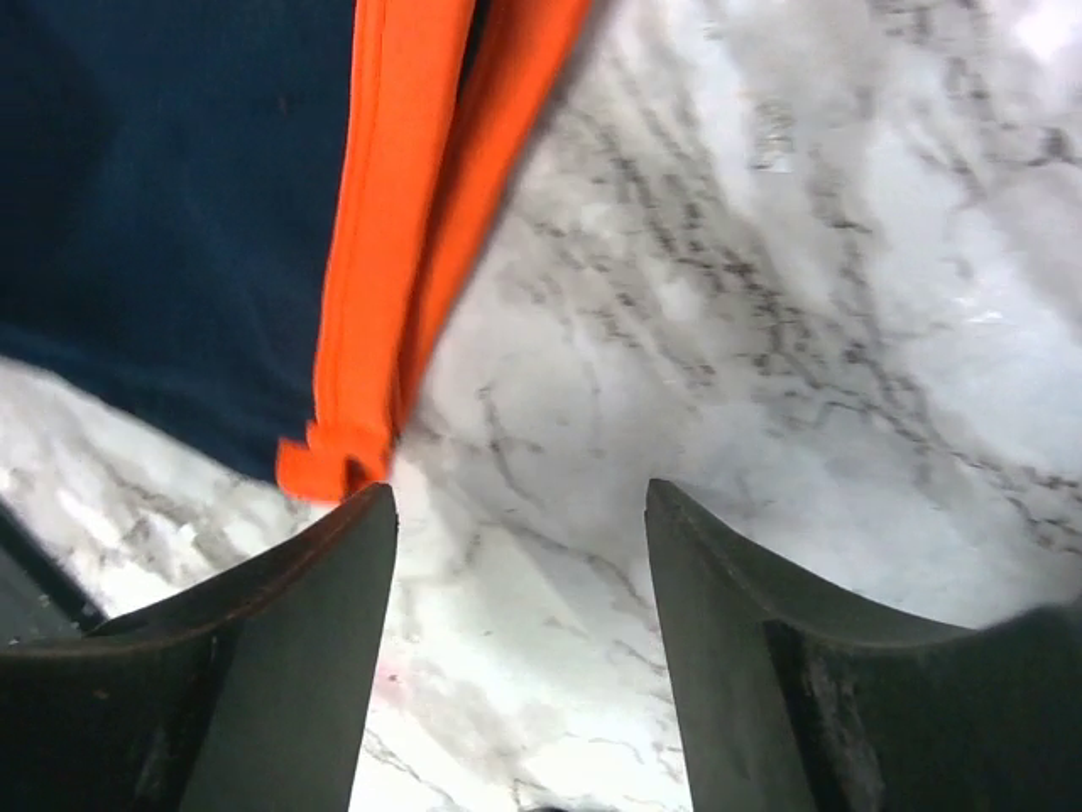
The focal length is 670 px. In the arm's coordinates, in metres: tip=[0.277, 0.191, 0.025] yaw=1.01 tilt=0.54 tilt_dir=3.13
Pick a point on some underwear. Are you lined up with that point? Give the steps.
Underwear: pixel (254, 186)
Where the gripper would land: (536, 470)
Offset right in the image ≈ -0.063 m
Offset up in the image ≈ 0.065 m
Image right, in the arm's axes = (cos(yaw), sin(yaw)) = (cos(1.01), sin(1.01)) = (0.532, 0.847)
Image up, in the arm's axes = (-sin(yaw), cos(yaw)) = (-0.847, 0.532)
Move = offset right × image right + offset up × image up = -0.063 × (0.532, 0.847) + 0.065 × (-0.847, 0.532) = (-0.089, -0.019) m
Target = tip + move = (0.277, 0.191) + (-0.089, -0.019) = (0.188, 0.172) m
Length of the move = √((-0.089)² + (-0.019)²) = 0.091 m
Lined up (within 0.02 m)? 0.091 ≥ 0.02, so no
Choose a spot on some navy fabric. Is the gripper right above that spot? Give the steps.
Navy fabric: pixel (174, 127)
Where the gripper would land: (536, 470)
Offset right in the image ≈ -0.083 m
Offset up in the image ≈ 0.078 m
Image right, in the arm's axes = (cos(yaw), sin(yaw)) = (cos(1.01), sin(1.01)) = (0.532, 0.847)
Image up, in the arm's axes = (-sin(yaw), cos(yaw)) = (-0.847, 0.532)
Move = offset right × image right + offset up × image up = -0.083 × (0.532, 0.847) + 0.078 × (-0.847, 0.532) = (-0.110, -0.029) m
Target = tip + move = (0.277, 0.191) + (-0.110, -0.029) = (0.167, 0.162) m
Length of the move = √((-0.110)² + (-0.029)²) = 0.114 m
Lined up (within 0.02 m)? 0.114 ≥ 0.02, so no
